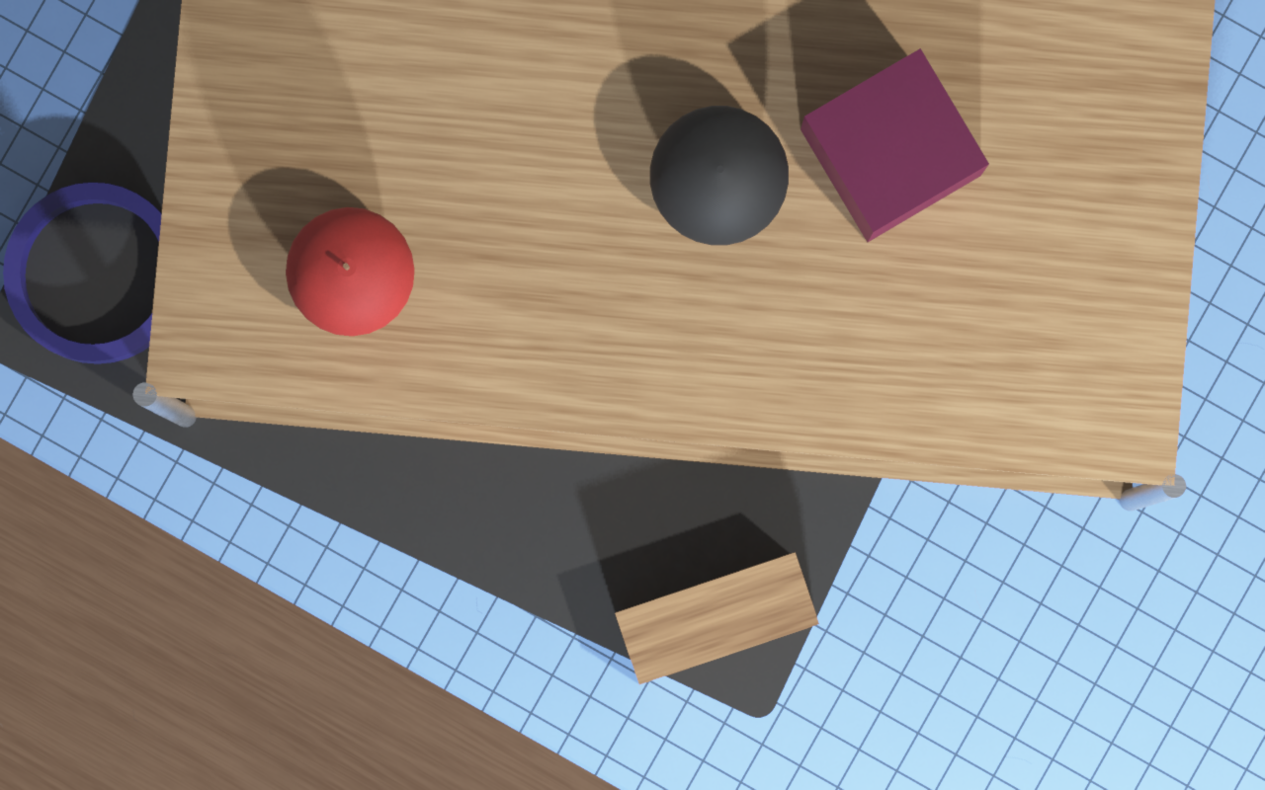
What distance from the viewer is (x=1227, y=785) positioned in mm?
2779

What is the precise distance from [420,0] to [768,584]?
0.371 m

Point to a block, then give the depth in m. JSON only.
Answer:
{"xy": [893, 145], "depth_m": 2.501}

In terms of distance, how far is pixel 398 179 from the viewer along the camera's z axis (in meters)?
2.564

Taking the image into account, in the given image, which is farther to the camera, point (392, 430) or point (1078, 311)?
point (392, 430)

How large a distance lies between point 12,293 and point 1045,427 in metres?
0.567

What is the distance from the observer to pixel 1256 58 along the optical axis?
9.179ft

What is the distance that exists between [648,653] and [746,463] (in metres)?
0.123

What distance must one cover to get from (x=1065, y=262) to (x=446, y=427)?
0.386m

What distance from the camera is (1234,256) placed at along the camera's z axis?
279.3 cm

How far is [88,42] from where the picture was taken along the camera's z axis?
9.182 ft

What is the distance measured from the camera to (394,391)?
2.559 meters

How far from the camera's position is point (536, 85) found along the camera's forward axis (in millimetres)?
2566

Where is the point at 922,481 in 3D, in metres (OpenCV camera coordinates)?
(0.152, 0.045, 2.782)

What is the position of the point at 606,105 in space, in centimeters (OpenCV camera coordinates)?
(-1.3, -14.0, 256.6)

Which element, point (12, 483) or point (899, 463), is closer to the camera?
point (899, 463)

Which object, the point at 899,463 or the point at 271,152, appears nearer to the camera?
the point at 271,152

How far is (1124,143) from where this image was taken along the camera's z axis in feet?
8.414
